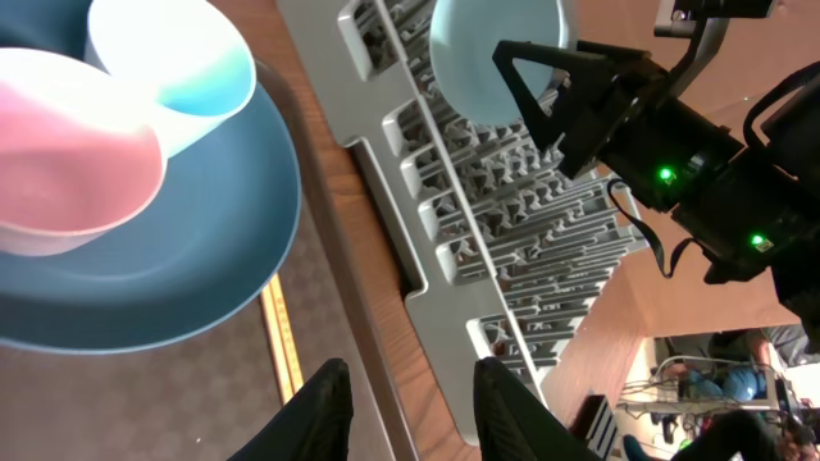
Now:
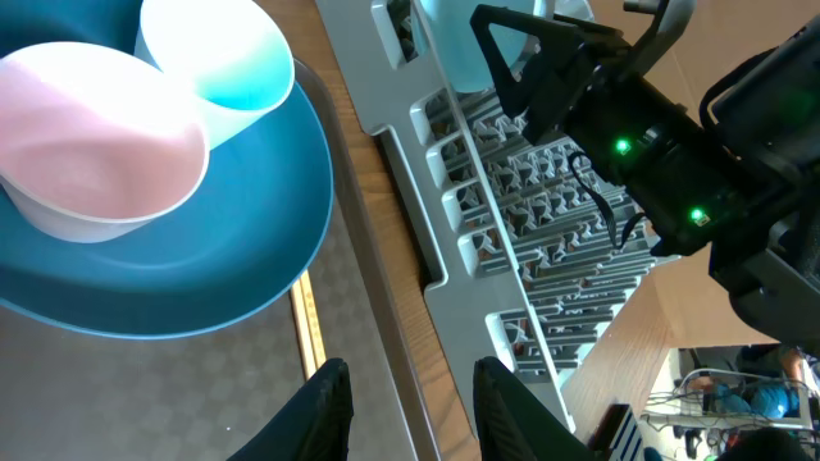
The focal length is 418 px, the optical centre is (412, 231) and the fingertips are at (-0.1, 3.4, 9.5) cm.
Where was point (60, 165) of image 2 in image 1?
[7, 177]
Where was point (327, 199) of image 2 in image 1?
[294, 201]
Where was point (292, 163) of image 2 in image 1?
[257, 168]
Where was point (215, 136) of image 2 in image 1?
[174, 143]
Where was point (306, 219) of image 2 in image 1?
[274, 224]
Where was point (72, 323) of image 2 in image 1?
[26, 340]
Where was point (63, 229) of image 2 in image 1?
[12, 244]
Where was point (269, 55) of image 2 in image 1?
[230, 59]
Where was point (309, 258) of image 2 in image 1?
[278, 262]
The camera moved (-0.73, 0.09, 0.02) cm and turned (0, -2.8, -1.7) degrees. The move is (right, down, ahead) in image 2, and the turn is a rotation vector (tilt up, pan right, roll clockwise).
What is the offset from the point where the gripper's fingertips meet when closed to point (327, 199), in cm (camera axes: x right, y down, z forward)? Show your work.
Match in image 1: (294, 201)
Lens distortion: small, but the parallax is too slight for a reliable depth
Depth by eye ≈ 28.0 cm
Right of the camera = (x − centre x) × depth / focal length = (327 − 412) × 28.0 / 418 = -5.7 cm
Down from the camera = (y − centre y) × depth / focal length = (199 − 231) × 28.0 / 418 = -2.1 cm
From the fingertips = (right, down, depth) − fingertips = (-5.7, -2.1, 28.0) − (-0.1, 3.4, 9.5) = (-5.6, -5.5, 18.5) cm
Between the fingers? no
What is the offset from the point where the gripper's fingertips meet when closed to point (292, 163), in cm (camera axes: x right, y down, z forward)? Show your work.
Match in image 1: (257, 168)
Lens distortion: small
Without the rotation = (257, 168) rotated by (0, 2.8, 1.7) degrees = (282, 165)
Parallax in x = 282 − 292 = -10 px
Pixels from centre = 282 − 412 = -130 px
Depth = (focal length × move right − pixels from centre × move ahead) / parallax = (418 × (-0.73) − (-130) × 0.02) / (-10) = (-305.14 − (-2.6)) / (-10) = -302.54 / (-10) = 30.3 cm
Right of the camera = (x − centre x) × depth / focal length = (292 − 412) × 30.3 / 418 = -8.7 cm
Down from the camera = (y − centre y) × depth / focal length = (163 − 231) × 30.3 / 418 = -4.9 cm
From the fingertips = (right, down, depth) − fingertips = (-8.7, -4.9, 30.3) − (-0.1, 3.4, 9.5) = (-8.6, -8.3, 20.8) cm
Between the fingers? no
